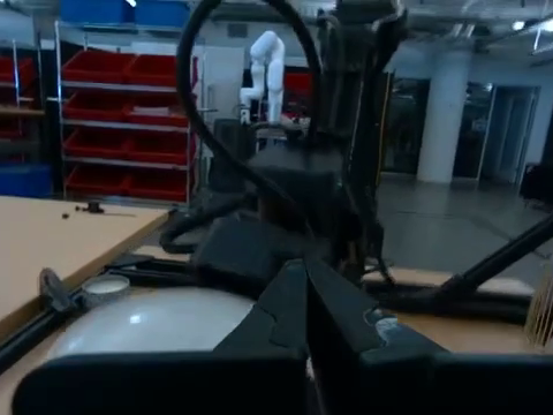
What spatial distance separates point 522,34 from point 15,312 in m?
5.841

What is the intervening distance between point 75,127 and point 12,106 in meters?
0.809

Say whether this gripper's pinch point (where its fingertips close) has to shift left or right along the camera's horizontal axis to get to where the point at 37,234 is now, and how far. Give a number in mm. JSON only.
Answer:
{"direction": "left", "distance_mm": 485}

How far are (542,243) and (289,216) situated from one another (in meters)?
0.452

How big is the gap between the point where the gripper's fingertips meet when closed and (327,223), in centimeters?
14.4

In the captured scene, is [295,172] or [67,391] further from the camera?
[295,172]

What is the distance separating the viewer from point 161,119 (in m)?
2.918

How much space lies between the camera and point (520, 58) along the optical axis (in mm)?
4699

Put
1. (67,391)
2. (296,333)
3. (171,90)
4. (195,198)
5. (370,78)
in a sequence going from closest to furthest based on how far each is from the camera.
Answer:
(67,391) < (296,333) < (370,78) < (171,90) < (195,198)

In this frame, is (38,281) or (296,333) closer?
(296,333)

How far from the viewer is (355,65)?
0.354 metres

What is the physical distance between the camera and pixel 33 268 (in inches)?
22.95

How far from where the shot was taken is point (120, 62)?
295.0cm

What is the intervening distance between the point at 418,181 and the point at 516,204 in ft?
4.607

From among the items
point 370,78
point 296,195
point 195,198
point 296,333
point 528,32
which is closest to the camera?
point 296,333

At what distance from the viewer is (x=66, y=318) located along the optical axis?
45.3 cm

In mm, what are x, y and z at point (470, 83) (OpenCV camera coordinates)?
(2457, -1568, 4739)

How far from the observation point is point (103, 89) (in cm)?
291.9

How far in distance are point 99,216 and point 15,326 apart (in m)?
0.465

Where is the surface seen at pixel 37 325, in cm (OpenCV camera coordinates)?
(-26.9, 13.3, 41.1)

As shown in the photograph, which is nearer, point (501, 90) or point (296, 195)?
point (296, 195)

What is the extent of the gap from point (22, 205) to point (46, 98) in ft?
9.008

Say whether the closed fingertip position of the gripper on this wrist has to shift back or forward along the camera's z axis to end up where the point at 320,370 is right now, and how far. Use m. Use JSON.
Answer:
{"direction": "back", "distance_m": 0.028}

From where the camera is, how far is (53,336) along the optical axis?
1.392ft

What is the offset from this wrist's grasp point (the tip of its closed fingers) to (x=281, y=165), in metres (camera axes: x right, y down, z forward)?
(-0.005, -0.049, 0.146)

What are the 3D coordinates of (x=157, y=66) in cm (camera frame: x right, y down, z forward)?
(-93.6, -110.7, 291.2)

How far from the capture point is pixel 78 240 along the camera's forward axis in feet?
2.363
